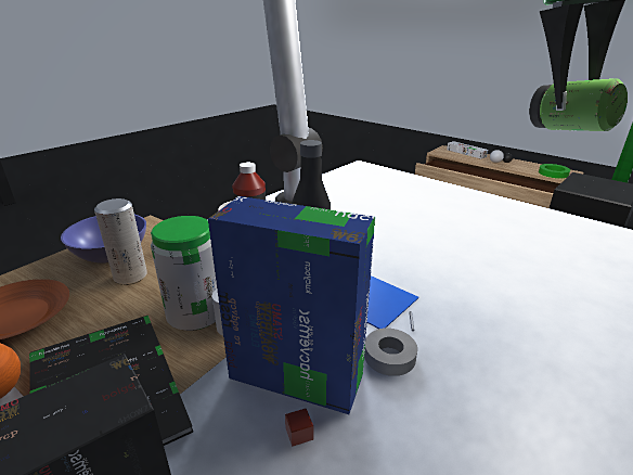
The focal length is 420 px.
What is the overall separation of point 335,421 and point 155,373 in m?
0.22

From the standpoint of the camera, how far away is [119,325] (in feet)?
1.88

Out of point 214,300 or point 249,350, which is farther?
point 214,300

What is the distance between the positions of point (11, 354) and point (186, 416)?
8.71 inches

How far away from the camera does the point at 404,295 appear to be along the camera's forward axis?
654 millimetres

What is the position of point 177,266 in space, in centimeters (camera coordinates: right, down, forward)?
(-17.6, 3.6, 52.4)

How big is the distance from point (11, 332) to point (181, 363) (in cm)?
25.6

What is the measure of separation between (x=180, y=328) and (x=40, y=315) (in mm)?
217

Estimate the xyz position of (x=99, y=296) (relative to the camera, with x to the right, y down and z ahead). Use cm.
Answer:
(-34.2, 9.3, 65.1)

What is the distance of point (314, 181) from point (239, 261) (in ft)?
0.73

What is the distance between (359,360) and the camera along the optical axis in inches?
18.27

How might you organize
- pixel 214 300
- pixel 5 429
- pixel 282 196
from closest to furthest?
pixel 5 429 < pixel 214 300 < pixel 282 196

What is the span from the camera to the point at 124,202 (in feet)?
2.11

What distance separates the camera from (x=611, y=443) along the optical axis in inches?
17.07

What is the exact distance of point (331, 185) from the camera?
107.7 centimetres

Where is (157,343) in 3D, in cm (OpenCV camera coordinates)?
(-20.9, 13.9, 54.4)

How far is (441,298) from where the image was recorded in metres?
0.65

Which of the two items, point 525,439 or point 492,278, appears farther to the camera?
point 492,278

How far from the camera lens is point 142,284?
0.68m

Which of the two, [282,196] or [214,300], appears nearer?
[214,300]

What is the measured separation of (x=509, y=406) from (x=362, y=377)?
0.552ft

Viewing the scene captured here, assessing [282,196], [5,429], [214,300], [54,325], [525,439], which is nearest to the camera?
[5,429]

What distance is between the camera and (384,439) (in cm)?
43.4
